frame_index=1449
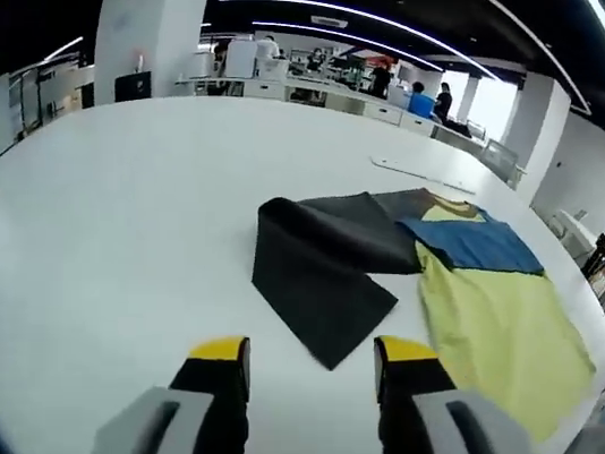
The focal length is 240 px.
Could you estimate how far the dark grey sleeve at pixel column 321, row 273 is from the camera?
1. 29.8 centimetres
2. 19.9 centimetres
2.
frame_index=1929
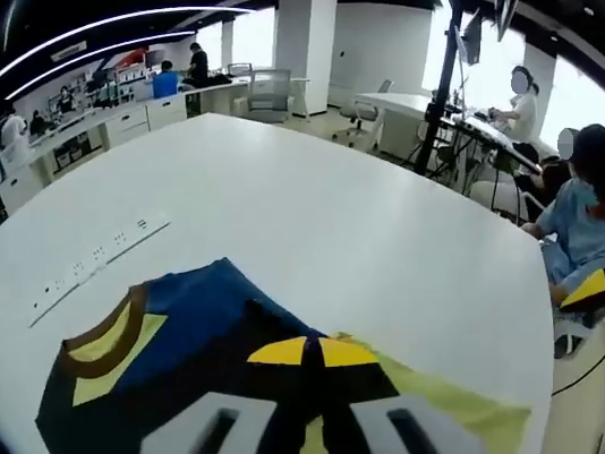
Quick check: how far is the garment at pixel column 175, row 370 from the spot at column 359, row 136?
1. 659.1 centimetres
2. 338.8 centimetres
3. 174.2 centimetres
2.
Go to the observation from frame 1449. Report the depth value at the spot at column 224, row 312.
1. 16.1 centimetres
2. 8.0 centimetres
1.
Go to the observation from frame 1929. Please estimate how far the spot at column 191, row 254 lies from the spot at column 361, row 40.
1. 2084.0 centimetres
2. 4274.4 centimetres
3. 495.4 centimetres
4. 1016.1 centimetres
3.
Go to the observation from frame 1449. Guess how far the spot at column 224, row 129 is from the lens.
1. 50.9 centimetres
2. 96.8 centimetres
1.
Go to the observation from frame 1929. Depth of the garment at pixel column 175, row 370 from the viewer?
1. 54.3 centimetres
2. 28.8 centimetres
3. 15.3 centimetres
3.
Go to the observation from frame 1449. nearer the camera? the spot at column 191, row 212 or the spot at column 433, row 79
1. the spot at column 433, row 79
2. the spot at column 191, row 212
2.
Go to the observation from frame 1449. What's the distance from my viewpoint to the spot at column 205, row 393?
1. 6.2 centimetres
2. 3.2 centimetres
1.
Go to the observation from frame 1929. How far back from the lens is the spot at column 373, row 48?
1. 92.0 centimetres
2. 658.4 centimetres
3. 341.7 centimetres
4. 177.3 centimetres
3.
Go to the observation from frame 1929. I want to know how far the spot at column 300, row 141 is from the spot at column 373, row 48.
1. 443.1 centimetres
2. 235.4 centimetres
1.
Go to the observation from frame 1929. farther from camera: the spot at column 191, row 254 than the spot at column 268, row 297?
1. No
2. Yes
2.
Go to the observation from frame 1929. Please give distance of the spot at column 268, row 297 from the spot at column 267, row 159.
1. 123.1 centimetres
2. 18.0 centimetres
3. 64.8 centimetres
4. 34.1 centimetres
4.
